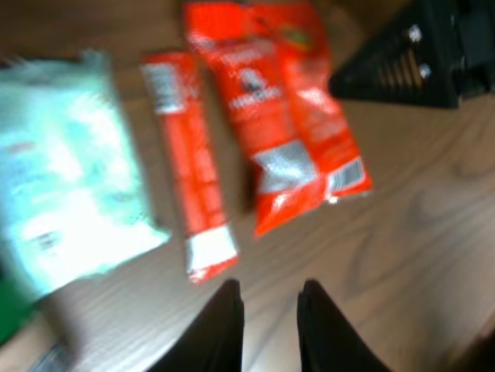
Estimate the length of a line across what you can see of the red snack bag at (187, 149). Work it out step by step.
True size ≈ 15.7 cm
Endpoints: (165, 53), (216, 274)
Size in pixels = √((216 - 165)² + (274 - 53)²) = 227 px
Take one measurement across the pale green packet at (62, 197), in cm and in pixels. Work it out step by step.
True size ≈ 12.4 cm
Endpoints: (11, 66), (92, 274)
Size in pixels = √((92 - 11)² + (274 - 66)²) = 223 px
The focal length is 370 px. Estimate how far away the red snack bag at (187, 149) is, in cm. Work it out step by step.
Depth = focal length × true size / size in pixels = 370 × 15.7 / 227 = 25.6 cm
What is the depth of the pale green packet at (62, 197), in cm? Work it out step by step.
Depth = focal length × true size / size in pixels = 370 × 12.4 / 223 = 20.6 cm
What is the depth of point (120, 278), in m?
0.235
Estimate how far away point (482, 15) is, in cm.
19.0
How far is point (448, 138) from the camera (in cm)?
38.2
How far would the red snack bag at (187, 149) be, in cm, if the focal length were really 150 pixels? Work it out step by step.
Depth = focal length × true size / size in pixels = 150 × 15.7 / 227 = 10.4 cm
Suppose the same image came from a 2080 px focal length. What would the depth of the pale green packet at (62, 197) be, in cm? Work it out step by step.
Depth = focal length × true size / size in pixels = 2080 × 12.4 / 223 = 115.7 cm
